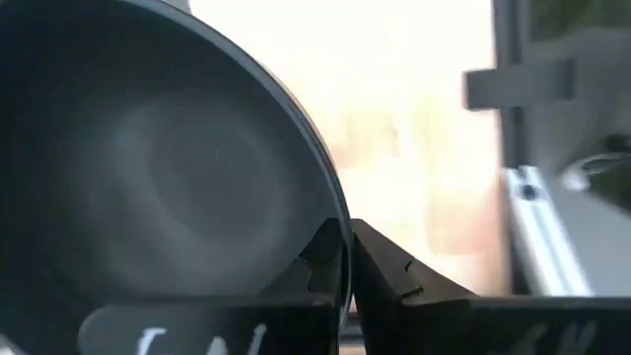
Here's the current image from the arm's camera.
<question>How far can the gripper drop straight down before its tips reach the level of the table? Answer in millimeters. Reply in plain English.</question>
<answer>The drop is 132mm.</answer>
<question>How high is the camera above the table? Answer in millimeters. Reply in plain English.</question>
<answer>It's 232mm up.</answer>
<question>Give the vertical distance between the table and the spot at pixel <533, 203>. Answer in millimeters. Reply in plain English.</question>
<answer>Its height is 18mm.</answer>
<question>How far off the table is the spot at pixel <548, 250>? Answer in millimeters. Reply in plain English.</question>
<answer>Its height is 40mm.</answer>
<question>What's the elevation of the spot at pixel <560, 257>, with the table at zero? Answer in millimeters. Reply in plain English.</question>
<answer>It's 44mm up.</answer>
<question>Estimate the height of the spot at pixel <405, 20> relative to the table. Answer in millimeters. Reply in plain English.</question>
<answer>Its height is 0mm.</answer>
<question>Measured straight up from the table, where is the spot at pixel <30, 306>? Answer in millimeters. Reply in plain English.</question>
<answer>Its height is 156mm.</answer>
